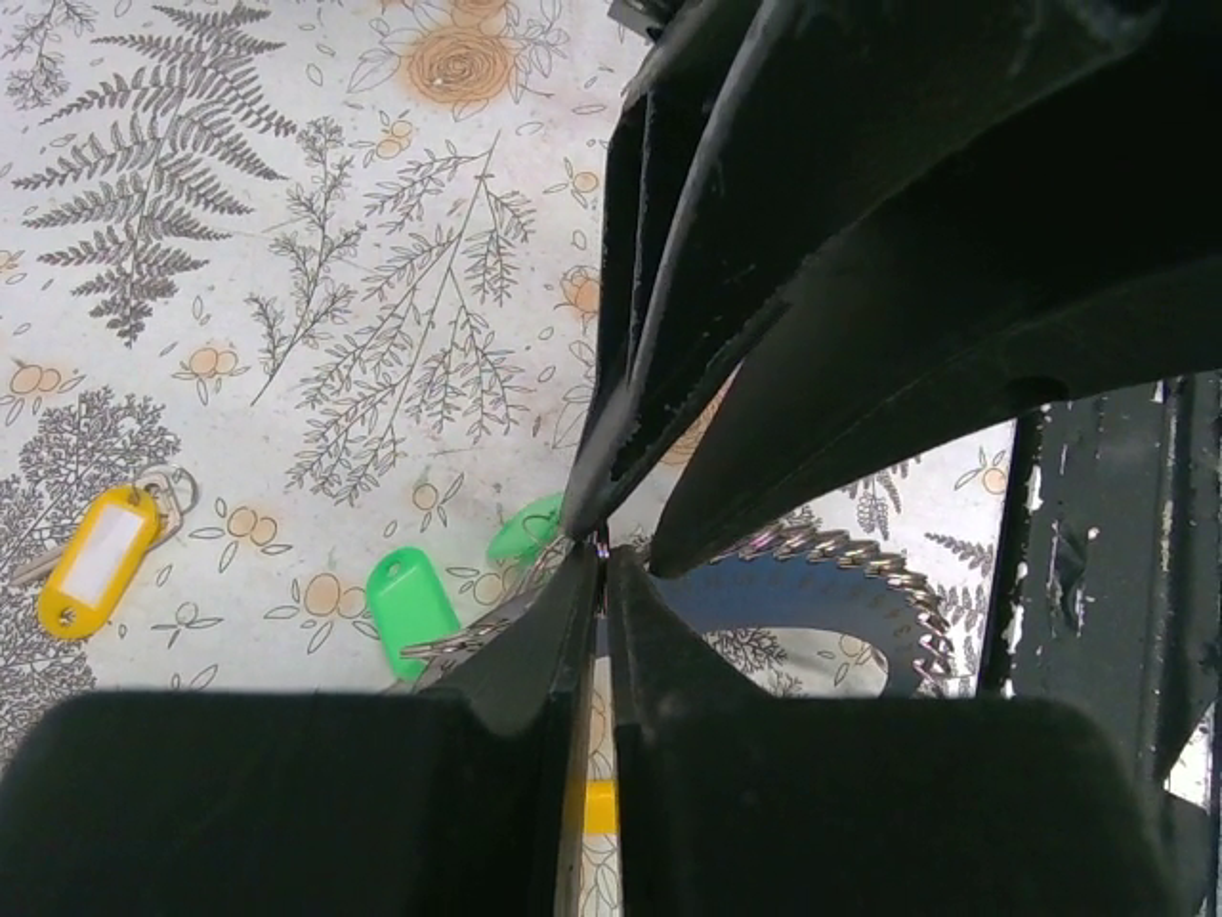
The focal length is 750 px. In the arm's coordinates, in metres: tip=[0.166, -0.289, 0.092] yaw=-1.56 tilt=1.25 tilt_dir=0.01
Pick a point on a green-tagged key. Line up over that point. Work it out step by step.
Green-tagged key: at (405, 593)
Going straight down, the gripper lands at: (599, 627)
Gap right in the picture ~ -0.058 m
Gap up in the picture ~ 0.009 m
Picture right, in the arm's axes = (cos(yaw), sin(yaw)) = (cos(-1.56), sin(-1.56)) = (0.011, -1.000)
Picture up, in the arm's axes = (-sin(yaw), cos(yaw)) = (1.000, 0.011)
Move = gap right * picture right + gap up * picture up = -0.058 * (0.011, -1.000) + 0.009 * (1.000, 0.011) = (0.008, 0.058) m
New position = tip + move = (0.166, -0.289) + (0.008, 0.058) = (0.174, -0.231) m
Distance to move = sqrt(0.008**2 + 0.058**2) = 0.059 m
Lined up before moving (within 0.02 m)? 0.059 >= 0.02, so no
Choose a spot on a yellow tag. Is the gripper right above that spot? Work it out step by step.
Yellow tag: at (104, 554)
Going straight down, the gripper lands at: (599, 627)
Gap right in the picture ~ -0.152 m
Gap up in the picture ~ 0.020 m
Picture right, in the arm's axes = (cos(yaw), sin(yaw)) = (cos(-1.56), sin(-1.56)) = (0.011, -1.000)
Picture up, in the arm's axes = (-sin(yaw), cos(yaw)) = (1.000, 0.011)
Move = gap right * picture right + gap up * picture up = -0.152 * (0.011, -1.000) + 0.020 * (1.000, 0.011) = (0.018, 0.152) m
New position = tip + move = (0.166, -0.289) + (0.018, 0.152) = (0.184, -0.137) m
Distance to move = sqrt(0.018**2 + 0.152**2) = 0.153 m
Lined up (within 0.02 m)? 0.153 >= 0.02, so no
